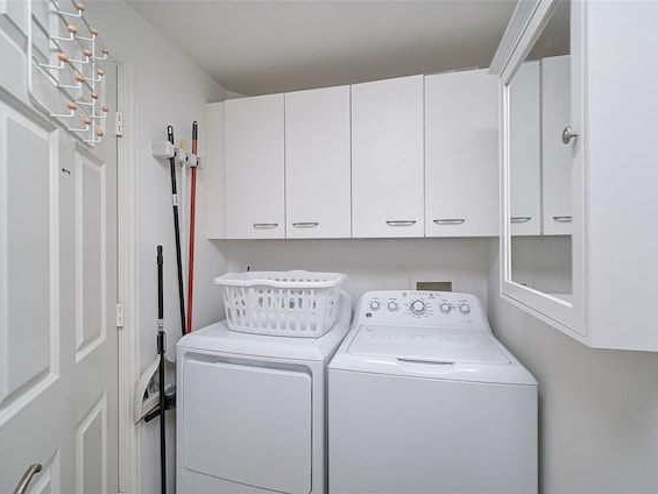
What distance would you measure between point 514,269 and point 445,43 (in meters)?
1.32

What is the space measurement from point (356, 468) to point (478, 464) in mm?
447

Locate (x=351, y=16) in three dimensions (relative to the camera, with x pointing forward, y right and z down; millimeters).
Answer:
(1428, 104, -1083)

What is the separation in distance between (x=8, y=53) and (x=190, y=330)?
4.60 feet

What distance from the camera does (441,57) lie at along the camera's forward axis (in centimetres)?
178

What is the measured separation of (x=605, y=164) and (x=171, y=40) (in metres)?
1.97

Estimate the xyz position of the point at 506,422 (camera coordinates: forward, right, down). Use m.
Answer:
(1.09, 0.64, 0.63)

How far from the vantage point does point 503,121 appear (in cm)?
113

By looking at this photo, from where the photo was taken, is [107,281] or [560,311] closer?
[560,311]

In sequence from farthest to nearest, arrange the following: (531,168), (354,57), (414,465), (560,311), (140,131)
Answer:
(354,57) > (140,131) > (414,465) > (531,168) > (560,311)

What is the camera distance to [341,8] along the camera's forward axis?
4.51ft

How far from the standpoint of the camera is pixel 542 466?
1.16 metres

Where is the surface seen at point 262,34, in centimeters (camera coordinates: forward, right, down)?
(156, -34, -109)

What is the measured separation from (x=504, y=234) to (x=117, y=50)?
5.86 feet

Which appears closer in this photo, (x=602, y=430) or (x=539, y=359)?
(x=602, y=430)

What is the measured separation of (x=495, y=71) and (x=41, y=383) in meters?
1.74

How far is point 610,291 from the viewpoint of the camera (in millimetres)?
557

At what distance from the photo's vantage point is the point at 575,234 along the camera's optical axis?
2.03ft

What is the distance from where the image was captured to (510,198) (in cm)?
109

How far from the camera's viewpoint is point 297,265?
7.14 ft

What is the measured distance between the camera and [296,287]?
1.41m

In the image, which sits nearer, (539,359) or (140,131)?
(539,359)

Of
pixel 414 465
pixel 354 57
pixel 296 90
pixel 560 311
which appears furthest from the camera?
pixel 296 90
